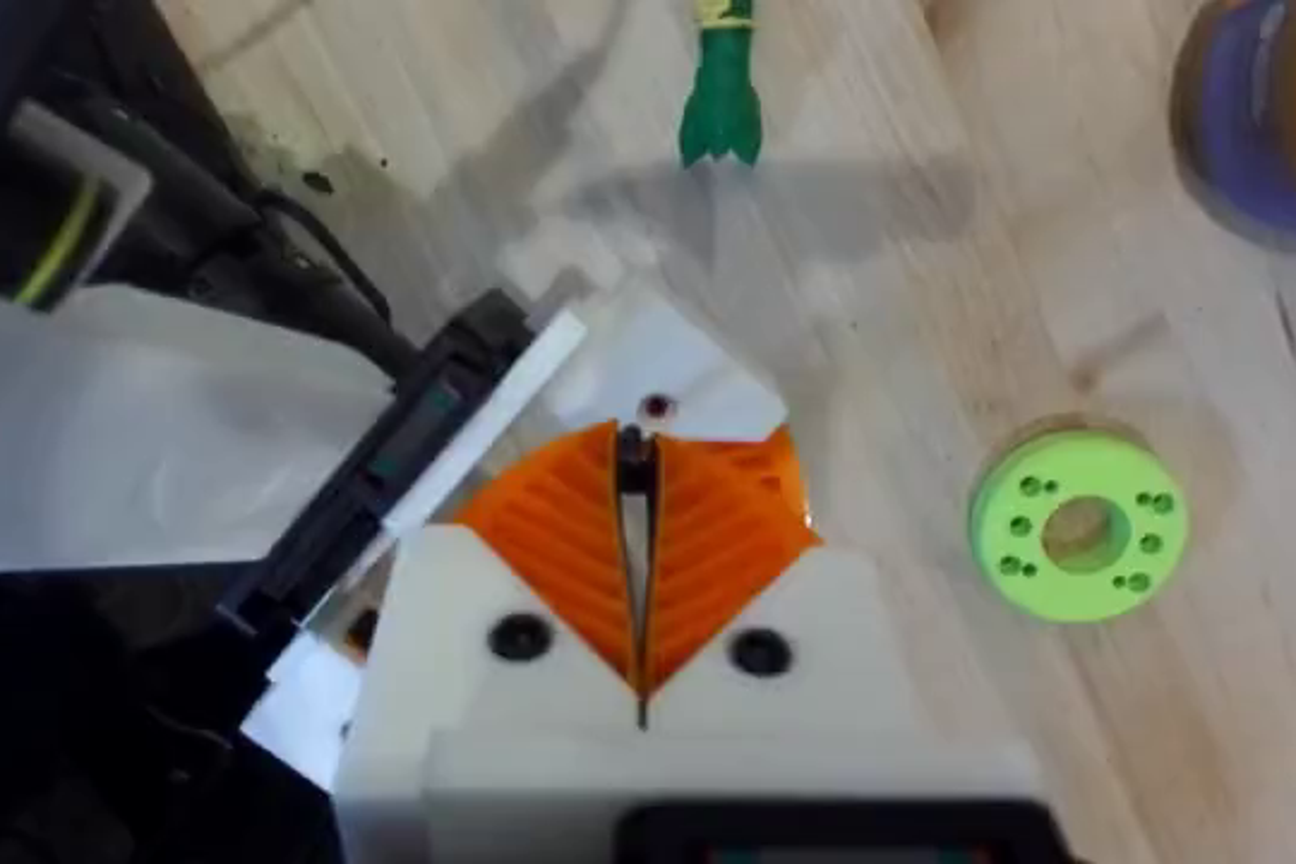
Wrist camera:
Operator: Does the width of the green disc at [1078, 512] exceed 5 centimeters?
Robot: Yes
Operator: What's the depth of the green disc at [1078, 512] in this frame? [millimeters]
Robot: 405
